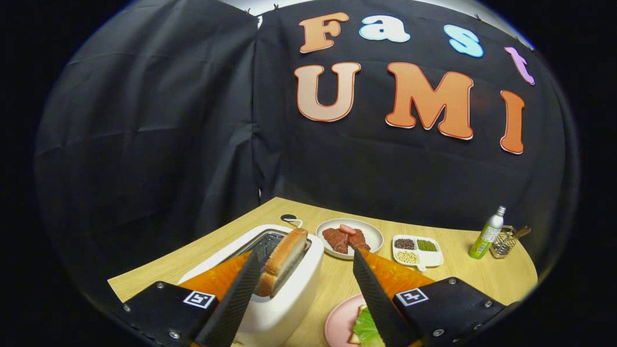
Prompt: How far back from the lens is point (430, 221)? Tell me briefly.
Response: Approximately 68.7 cm.

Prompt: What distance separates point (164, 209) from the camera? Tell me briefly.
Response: Looks like 61.6 cm.

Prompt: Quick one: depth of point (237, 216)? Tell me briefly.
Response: 95.8 cm, roughly.

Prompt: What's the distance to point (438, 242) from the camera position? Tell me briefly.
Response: That's 50.4 cm.

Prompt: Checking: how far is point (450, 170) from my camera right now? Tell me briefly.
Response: 61.2 cm, roughly.

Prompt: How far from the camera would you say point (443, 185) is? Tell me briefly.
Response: 63.8 cm, roughly.

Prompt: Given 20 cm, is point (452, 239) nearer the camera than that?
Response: No.

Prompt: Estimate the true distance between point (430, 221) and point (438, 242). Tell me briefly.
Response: Roughly 20.4 cm in a straight line.

